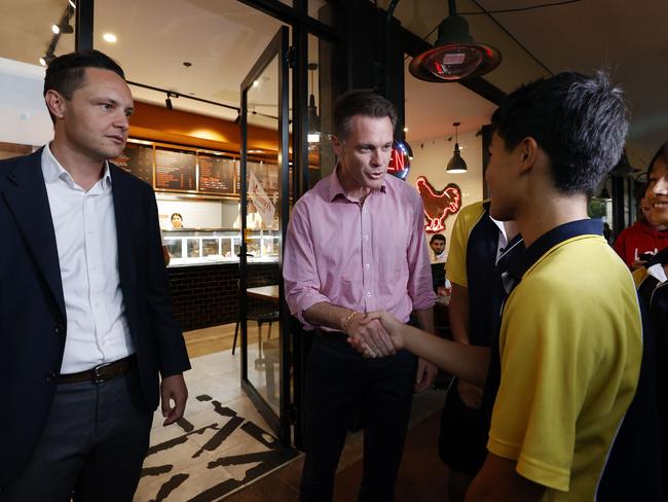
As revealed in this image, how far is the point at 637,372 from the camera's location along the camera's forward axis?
2.52ft

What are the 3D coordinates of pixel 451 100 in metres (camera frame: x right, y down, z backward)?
(1.64, -2.10, -5.53)

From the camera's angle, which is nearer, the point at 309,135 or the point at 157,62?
the point at 309,135

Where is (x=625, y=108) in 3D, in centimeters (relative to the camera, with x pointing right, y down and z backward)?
(61, -30, -83)

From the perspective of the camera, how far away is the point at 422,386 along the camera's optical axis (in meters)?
1.85

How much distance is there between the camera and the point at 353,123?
65.2 inches

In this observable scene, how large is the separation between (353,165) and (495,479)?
4.07 ft

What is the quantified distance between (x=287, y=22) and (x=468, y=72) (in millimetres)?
1190

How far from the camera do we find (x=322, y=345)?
171 centimetres

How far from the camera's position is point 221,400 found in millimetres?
3535

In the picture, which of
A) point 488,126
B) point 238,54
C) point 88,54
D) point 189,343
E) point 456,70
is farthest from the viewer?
point 488,126

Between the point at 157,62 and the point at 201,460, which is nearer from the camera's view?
the point at 201,460

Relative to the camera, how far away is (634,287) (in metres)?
0.79

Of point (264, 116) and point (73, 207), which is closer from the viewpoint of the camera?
point (73, 207)

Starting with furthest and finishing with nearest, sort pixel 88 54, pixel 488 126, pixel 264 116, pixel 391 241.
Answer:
pixel 488 126 > pixel 264 116 > pixel 391 241 > pixel 88 54

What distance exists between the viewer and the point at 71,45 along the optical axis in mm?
1777

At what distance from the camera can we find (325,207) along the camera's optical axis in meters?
1.77

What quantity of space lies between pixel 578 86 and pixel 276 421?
272 centimetres

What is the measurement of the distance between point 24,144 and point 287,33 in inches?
64.8

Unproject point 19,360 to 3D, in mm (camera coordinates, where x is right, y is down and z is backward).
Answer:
(-879, 305, -1107)

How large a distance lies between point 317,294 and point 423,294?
1.75 feet

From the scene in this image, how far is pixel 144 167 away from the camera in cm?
652

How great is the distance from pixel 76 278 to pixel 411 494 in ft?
6.84
